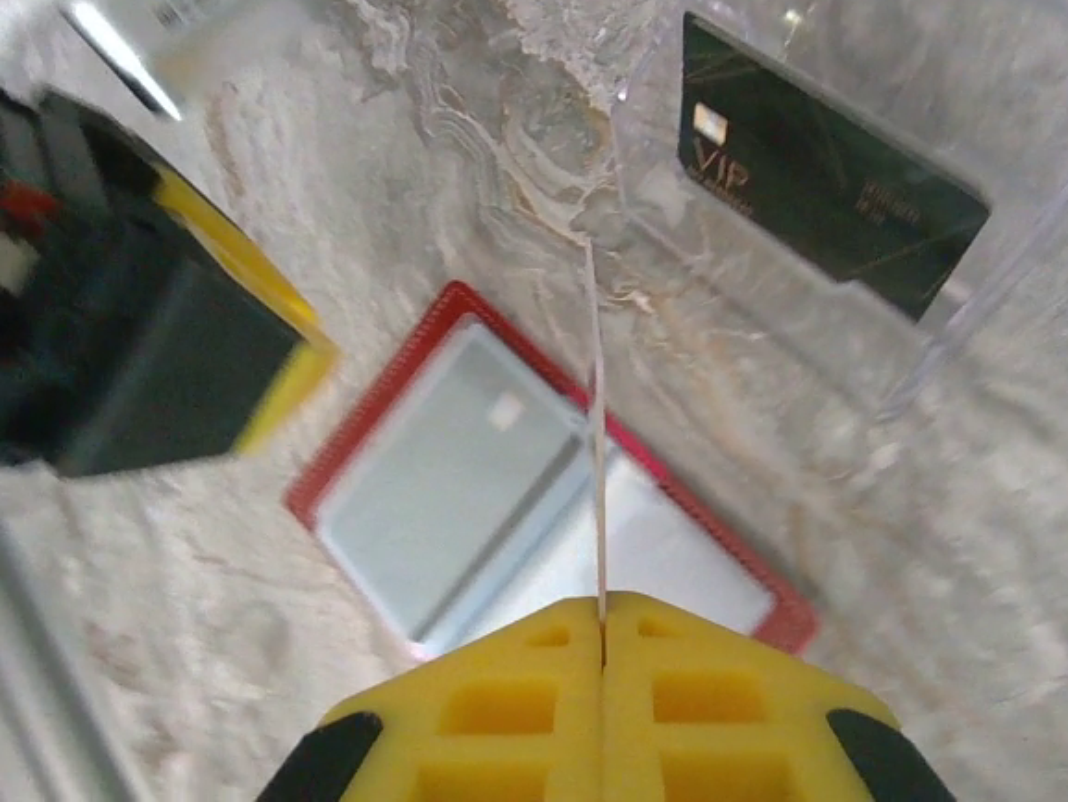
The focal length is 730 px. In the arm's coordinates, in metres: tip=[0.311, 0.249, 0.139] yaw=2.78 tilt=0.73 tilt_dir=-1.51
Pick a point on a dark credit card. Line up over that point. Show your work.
Dark credit card: at (824, 173)
Spot straight below the gripper: (750, 565)
Error right in the image ≈ 0.030 m
Error up in the image ≈ 0.095 m
Image right, in the arm's axes = (cos(yaw), sin(yaw)) = (cos(2.78), sin(2.78)) = (-0.935, 0.354)
Image up, in the arm's axes = (-sin(yaw), cos(yaw)) = (-0.354, -0.935)
Move = error right × image right + error up × image up = 0.030 × (-0.935, 0.354) + 0.095 × (-0.354, -0.935) = (-0.062, -0.078) m
Goal = tip + move = (0.311, 0.249) + (-0.062, -0.078) = (0.249, 0.171) m
Distance to move = √((-0.062)² + (-0.078)²) = 0.100 m
Lined up before the move (within 0.02 m)? 0.100 ≥ 0.02, so no
